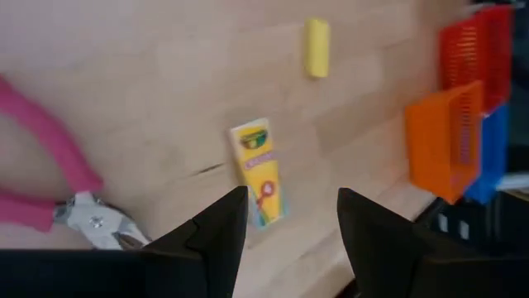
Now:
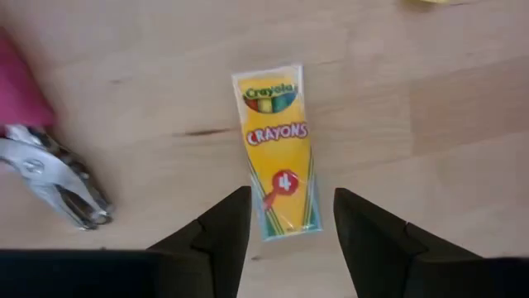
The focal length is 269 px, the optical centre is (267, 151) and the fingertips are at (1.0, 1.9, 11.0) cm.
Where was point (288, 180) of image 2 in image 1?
[269, 187]
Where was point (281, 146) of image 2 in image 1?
[263, 167]
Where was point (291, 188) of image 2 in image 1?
[271, 191]
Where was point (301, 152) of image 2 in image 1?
[274, 168]
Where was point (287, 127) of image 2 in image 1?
[265, 155]
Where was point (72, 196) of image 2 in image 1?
[126, 239]
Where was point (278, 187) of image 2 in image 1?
[264, 193]
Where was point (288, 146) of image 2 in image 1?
[267, 166]
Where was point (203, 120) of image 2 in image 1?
[207, 160]
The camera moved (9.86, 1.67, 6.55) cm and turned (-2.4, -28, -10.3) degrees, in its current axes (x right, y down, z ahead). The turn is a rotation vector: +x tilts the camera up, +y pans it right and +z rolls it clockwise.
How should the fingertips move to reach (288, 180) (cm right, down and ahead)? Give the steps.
Match in image 1: (269, 187)
Lens distortion: small
With the camera's turn undone = (269, 187) rotated by (2.4, 28, 10.3) degrees = (405, 192)
Parallax in x = 405 - 288 = 117 px
Pixels from centre = 405 - 267 = 138 px
Depth = (focal length × move right - pixels from centre × move ahead) / parallax = (269 × 9.86 - 138 × 6.55) / 117 = (2652.34 - 903.9) / 117 = 1748.44 / 117 = 14.9 cm
Right of the camera = (x - centre x) × depth / focal length = (288 - 267) × 14.9 / 269 = 1.2 cm
Down from the camera = (y - centre y) × depth / focal length = (180 - 151) × 14.9 / 269 = 1.6 cm
From the fingertips = (right, down, depth) - fingertips = (1.2, 1.6, 14.9) - (1.0, 1.9, 11.0) = (0.2, -0.3, 3.9) cm
Between the fingers? no
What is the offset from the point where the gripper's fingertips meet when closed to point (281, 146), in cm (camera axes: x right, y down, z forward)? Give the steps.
Match in image 1: (263, 167)
Lens distortion: small
With the camera's turn undone = (263, 167) rotated by (2.4, 28, 10.3) degrees = (402, 169)
Parallax in x = 402 - 281 = 121 px
Pixels from centre = 402 - 267 = 135 px
Depth = (focal length × move right - pixels from centre × move ahead) / parallax = (269 × 9.86 - 135 × 6.55) / 121 = (2652.34 - 884.25) / 121 = 1768.09 / 121 = 14.6 cm
Right of the camera = (x - centre x) × depth / focal length = (281 - 267) × 14.6 / 269 = 0.8 cm
Down from the camera = (y - centre y) × depth / focal length = (146 - 151) × 14.6 / 269 = -0.3 cm
From the fingertips = (right, down, depth) - fingertips = (0.8, -0.3, 14.6) - (1.0, 1.9, 11.0) = (-0.2, -2.2, 3.6) cm
Between the fingers? no
